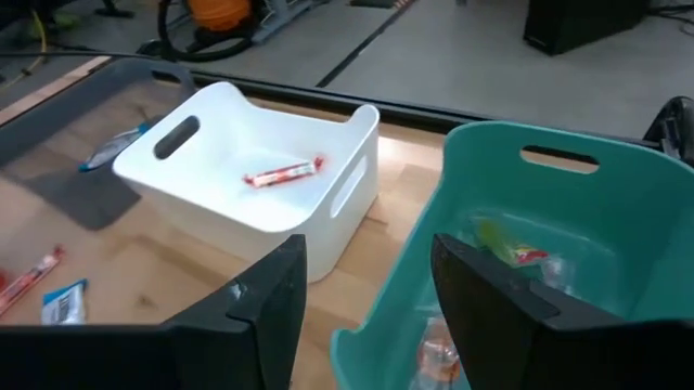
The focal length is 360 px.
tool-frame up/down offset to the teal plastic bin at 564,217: down: 5.2cm
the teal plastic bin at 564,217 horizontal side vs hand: right
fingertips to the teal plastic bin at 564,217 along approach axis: 14.0cm
